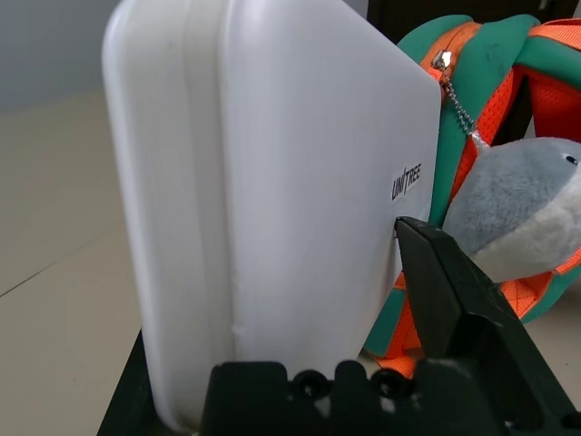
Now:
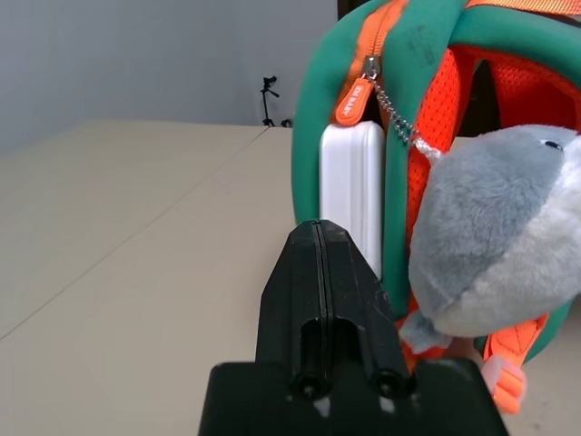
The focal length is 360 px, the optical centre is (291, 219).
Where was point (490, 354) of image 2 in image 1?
hidden
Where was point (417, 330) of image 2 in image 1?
hidden
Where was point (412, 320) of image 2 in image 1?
hidden
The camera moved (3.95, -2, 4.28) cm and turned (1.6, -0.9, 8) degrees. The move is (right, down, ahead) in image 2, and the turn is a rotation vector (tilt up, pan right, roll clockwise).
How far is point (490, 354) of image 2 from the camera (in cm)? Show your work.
In image 1: hidden, so can't triangulate
Estimated depth: about 19.3 cm
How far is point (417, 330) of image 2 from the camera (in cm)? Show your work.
In image 1: hidden, so can't triangulate
Estimated depth: about 17.5 cm
